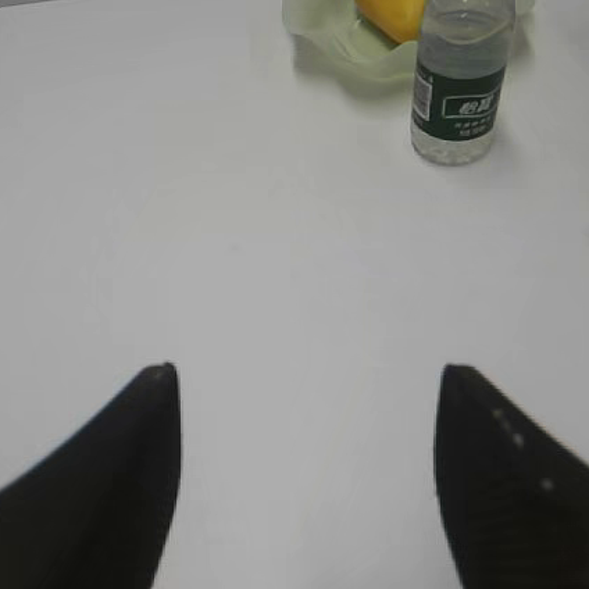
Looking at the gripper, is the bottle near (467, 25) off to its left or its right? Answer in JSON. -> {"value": "right"}
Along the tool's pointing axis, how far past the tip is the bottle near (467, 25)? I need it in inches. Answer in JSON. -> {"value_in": 13.0}
